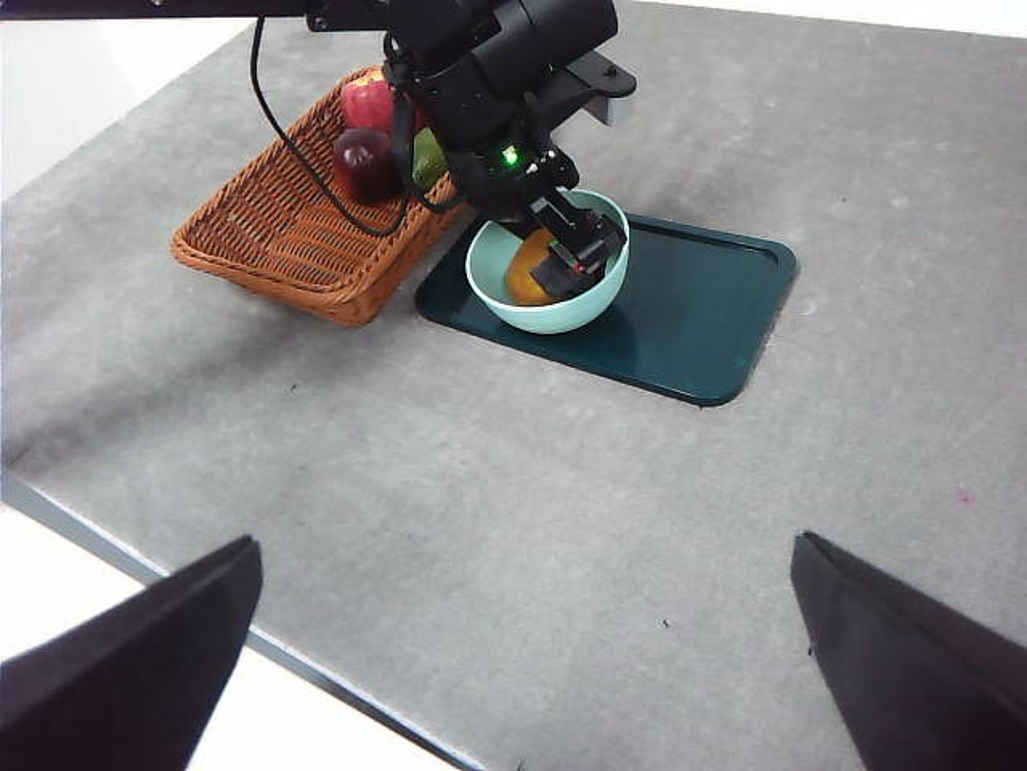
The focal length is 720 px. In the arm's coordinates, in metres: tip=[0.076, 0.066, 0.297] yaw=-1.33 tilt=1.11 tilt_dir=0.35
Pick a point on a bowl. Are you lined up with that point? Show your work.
Bowl: at (597, 296)
Spot straight below the gripper: below the image
Error right in the image ≈ 0.005 m
Error up in the image ≈ 0.309 m
Image right, in the arm's axes = (cos(yaw), sin(yaw)) = (cos(-1.33), sin(-1.33)) = (0.238, -0.971)
Image up, in the arm's axes = (-sin(yaw), cos(yaw)) = (0.971, 0.238)
Move = error right × image right + error up × image up = 0.005 × (0.238, -0.971) + 0.309 × (0.971, 0.238) = (0.301, 0.069) m
Target = tip + move = (0.076, 0.066) + (0.301, 0.069) = (0.377, 0.135) m
Length of the move = √(0.301² + 0.069²) = 0.309 m
Lined up (within 0.02 m)? 0.309 ≥ 0.02, so no
